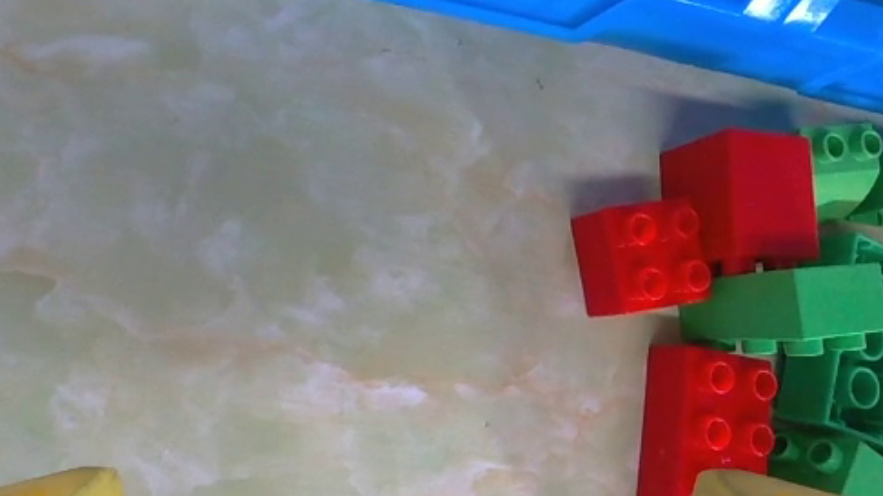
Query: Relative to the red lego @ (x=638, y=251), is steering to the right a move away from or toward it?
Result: Toward.
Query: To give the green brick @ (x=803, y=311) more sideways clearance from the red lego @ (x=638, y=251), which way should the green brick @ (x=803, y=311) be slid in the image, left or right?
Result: Right.
